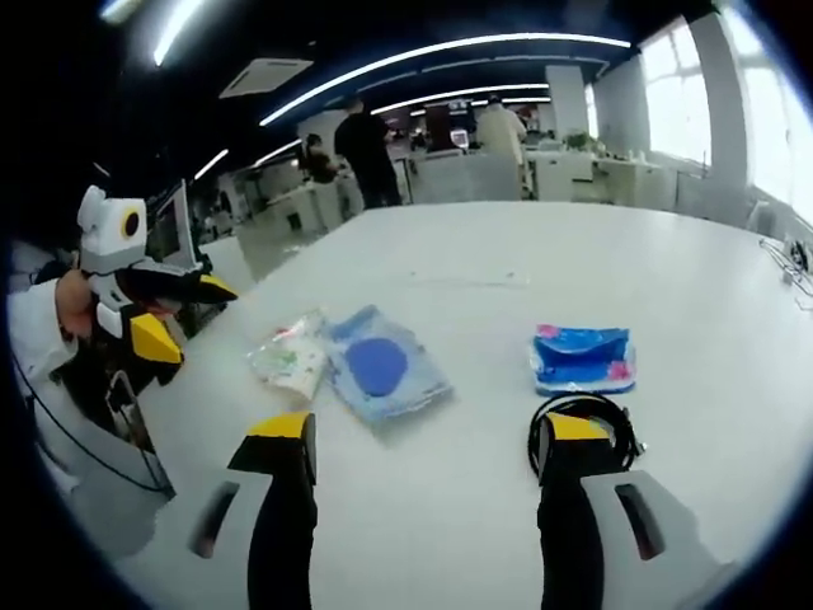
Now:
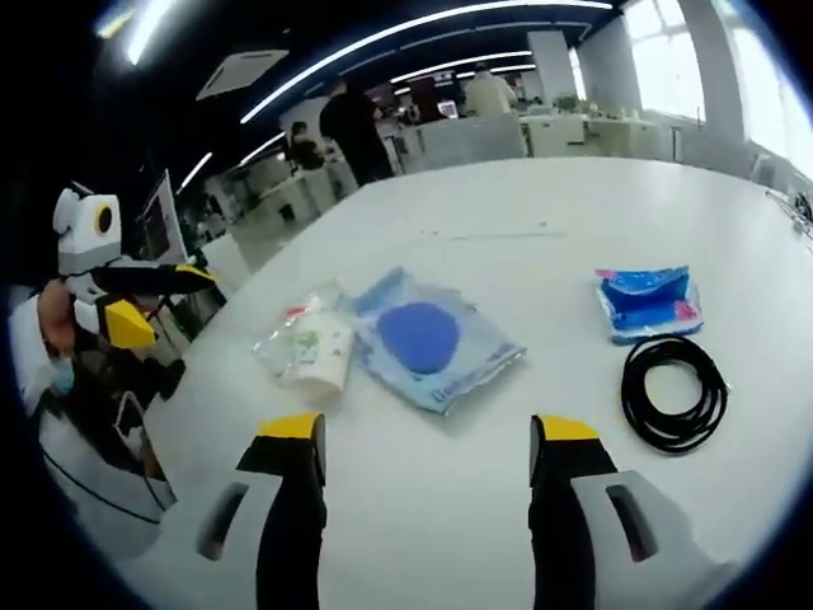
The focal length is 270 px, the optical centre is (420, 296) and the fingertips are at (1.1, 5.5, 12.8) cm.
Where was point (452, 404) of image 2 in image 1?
[385, 423]
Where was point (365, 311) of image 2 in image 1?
[340, 339]
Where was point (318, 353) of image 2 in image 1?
[294, 369]
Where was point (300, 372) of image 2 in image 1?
[278, 382]
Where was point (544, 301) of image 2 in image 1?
[485, 349]
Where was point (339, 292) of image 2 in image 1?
[322, 319]
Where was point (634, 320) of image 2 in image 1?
[561, 375]
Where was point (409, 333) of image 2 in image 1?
[370, 363]
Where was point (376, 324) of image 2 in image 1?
[346, 352]
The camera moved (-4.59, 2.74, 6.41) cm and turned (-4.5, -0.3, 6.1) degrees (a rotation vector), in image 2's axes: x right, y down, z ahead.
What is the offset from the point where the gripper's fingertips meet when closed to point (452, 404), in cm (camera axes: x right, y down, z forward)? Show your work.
In image 1: (385, 423)
Lens distortion: too large to triangulate
Estimated depth ≈ 19.3 cm
Right of the camera ≈ 2.4 cm
Down from the camera ≈ 8.2 cm
Offset = (right, down, depth) − fingertips = (2.4, 8.2, 19.3) − (1.1, 5.5, 12.8) = (1.3, 2.7, 6.5) cm
Between the fingers? no
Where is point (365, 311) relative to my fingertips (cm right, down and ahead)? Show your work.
In image 1: (340, 339)
Lens distortion: too large to triangulate
Estimated depth ≈ 34.3 cm
Right of the camera ≈ -7.2 cm
Down from the camera ≈ 2.0 cm
Offset = (right, down, depth) − fingertips = (-7.2, 2.0, 34.3) − (1.1, 5.5, 12.8) = (-8.3, -3.5, 21.5) cm
Between the fingers? no
